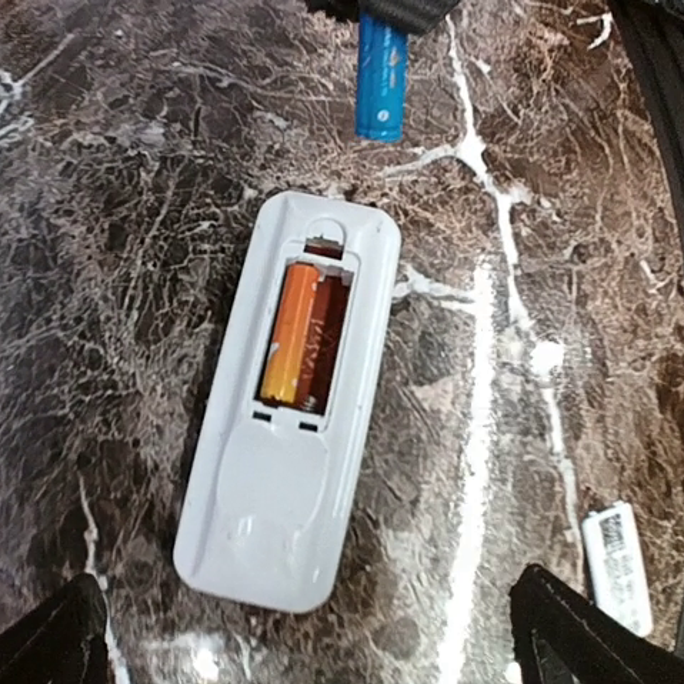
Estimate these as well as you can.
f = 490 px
The blue battery located at (379, 86) on the left side of the tool?
Nope.

In your own frame, how far and which ways do you need to move to touch the thin orange-red cylindrical battery located at (293, 314)? Use centimeters. Roughly is fine.
0 cm to the left, 4 cm up, 8 cm forward.

How far in the gripper's pointing direction does the blue battery located at (379, 86) lie beyond the fingertips? Use centimeters. Roughly is fine.
4 cm.

